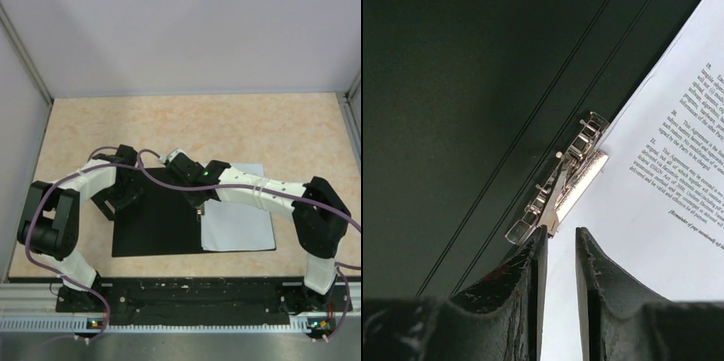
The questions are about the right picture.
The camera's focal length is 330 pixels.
from the fingertips, is the metal spine clip @ [562, 181] under 1.5 in away
Nope
In order to align with the black folder @ [398, 115], should the arm translate left or right?
Left
Along the gripper's forward direction, how far do the fingertips have left to the black folder @ [398, 115]? (in inches)
2.7 in
